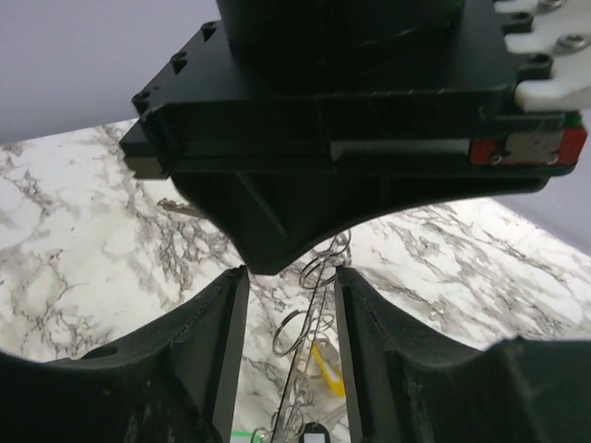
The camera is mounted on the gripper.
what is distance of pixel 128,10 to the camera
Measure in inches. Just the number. 23.1
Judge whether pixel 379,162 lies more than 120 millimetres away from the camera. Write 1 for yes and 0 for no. 0
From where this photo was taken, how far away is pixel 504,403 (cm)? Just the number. 3.0
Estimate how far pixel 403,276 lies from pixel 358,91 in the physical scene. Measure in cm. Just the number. 35.4
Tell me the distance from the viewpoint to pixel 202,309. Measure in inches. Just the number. 3.9
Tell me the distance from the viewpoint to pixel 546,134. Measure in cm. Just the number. 6.8
